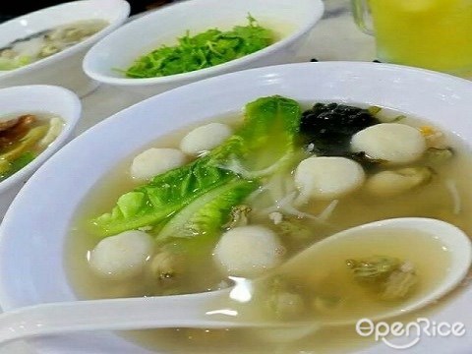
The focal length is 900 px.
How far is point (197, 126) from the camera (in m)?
0.461
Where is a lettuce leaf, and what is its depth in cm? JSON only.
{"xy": [210, 170], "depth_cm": 41.4}
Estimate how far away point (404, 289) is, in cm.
33.4
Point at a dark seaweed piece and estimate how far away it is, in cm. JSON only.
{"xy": [335, 129], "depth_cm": 42.9}
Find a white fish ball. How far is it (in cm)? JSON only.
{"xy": [390, 143], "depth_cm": 40.9}
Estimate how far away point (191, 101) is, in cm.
46.1
